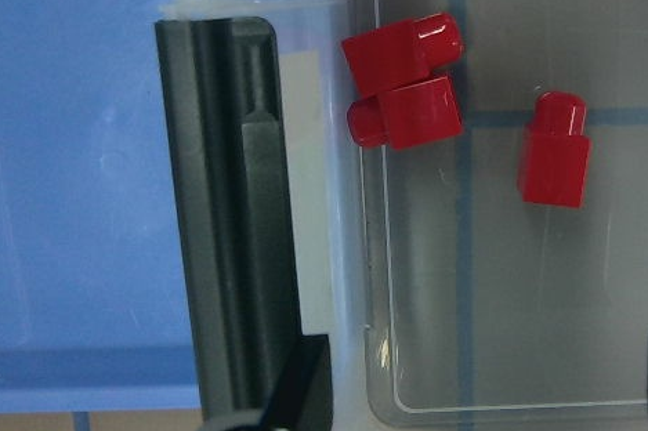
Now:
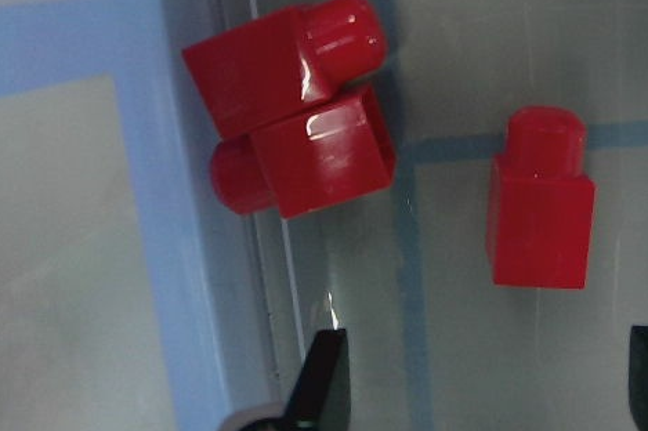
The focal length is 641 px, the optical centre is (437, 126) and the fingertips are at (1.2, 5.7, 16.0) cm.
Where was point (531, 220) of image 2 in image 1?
[548, 160]
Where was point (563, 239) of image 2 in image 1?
[568, 173]
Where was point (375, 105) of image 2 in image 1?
[453, 84]
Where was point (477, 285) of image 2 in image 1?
[508, 209]
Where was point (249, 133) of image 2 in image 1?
[377, 94]
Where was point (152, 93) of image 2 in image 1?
[320, 67]
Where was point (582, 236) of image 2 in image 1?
[580, 172]
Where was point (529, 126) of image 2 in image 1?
[550, 102]
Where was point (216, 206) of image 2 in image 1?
[349, 142]
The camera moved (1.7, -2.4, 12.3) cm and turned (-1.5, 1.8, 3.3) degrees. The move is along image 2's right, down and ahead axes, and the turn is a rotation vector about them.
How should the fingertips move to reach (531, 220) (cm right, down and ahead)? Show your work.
Same point in image 1: (548, 160)
Lens distortion: small
With the camera's turn undone = (548, 160) rotated by (1.5, -1.8, -3.3) degrees = (529, 137)
Shift in y = 137 - 220 = -83 px
Pixels from centre = 137 - 126 = 11 px
Depth = (focal length × move down - pixels from centre × move ahead) / shift = (641 × (-2.4) - 11 × 12.3) / (-83) = (-1538.4 - 135.3) / (-83) = -1673.7 / (-83) = 20.2 cm
Right of the camera = (x - centre x) × depth / focal length = (531 - 437) × 20.2 / 641 = 3.0 cm
Down from the camera = (y - centre y) × depth / focal length = (220 - 126) × 20.2 / 641 = 3.0 cm
From the fingertips = (right, down, depth) - fingertips = (3.0, 3.0, 20.2) - (1.2, 5.7, 16.0) = (1.8, -2.7, 4.2) cm
Between the fingers? no
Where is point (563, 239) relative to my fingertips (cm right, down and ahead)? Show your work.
Same point in image 1: (568, 173)
Lens distortion: small
With the camera's turn undone = (568, 173) rotated by (1.5, -1.8, -3.3) degrees = (549, 149)
Shift in y = 149 - 239 = -90 px
Pixels from centre = 149 - 126 = 23 px
Depth = (focal length × move down - pixels from centre × move ahead) / shift = (641 × (-2.4) - 23 × 12.3) / (-90) = (-1538.4 - 282.9) / (-90) = -1821.3 / (-90) = 20.2 cm
Right of the camera = (x - centre x) × depth / focal length = (563 - 437) × 20.2 / 641 = 4.0 cm
Down from the camera = (y - centre y) × depth / focal length = (239 - 126) × 20.2 / 641 = 3.6 cm
From the fingertips = (right, down, depth) - fingertips = (4.0, 3.6, 20.2) - (1.2, 5.7, 16.0) = (2.8, -2.1, 4.2) cm
Between the fingers? no
